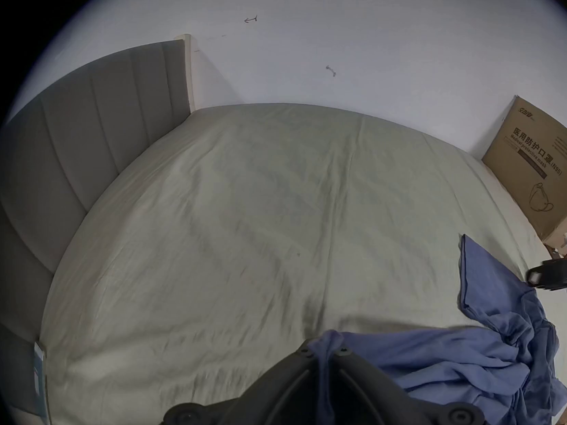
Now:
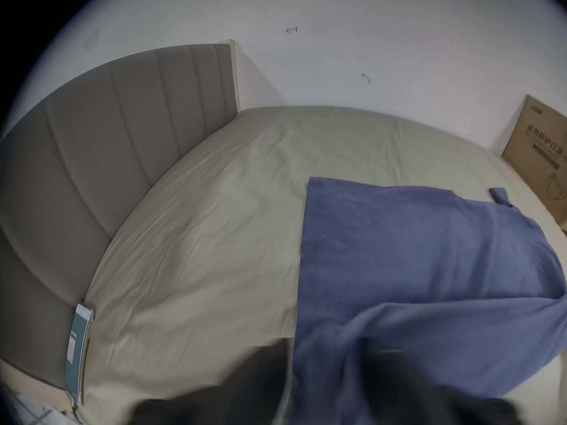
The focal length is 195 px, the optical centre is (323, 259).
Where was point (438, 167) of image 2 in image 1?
[398, 178]
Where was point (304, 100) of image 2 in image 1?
[261, 97]
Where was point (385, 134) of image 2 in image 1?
[339, 136]
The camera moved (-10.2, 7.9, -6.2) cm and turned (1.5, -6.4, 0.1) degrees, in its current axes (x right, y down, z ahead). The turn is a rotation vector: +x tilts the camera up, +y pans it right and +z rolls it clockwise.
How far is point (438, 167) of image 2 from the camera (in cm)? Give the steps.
Same point in image 1: (398, 178)
Lens distortion: too large to triangulate
Depth ≈ 41.4 cm
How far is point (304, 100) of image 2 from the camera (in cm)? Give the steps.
Same point in image 1: (261, 97)
Lens distortion: too large to triangulate
Depth ≈ 69.8 cm
